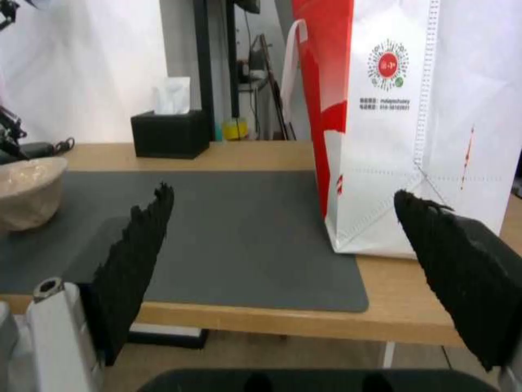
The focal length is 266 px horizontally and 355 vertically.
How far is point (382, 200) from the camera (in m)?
0.355
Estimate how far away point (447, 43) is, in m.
0.303
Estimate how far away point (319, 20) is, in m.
0.362
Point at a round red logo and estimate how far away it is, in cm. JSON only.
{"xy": [387, 66], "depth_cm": 32.2}
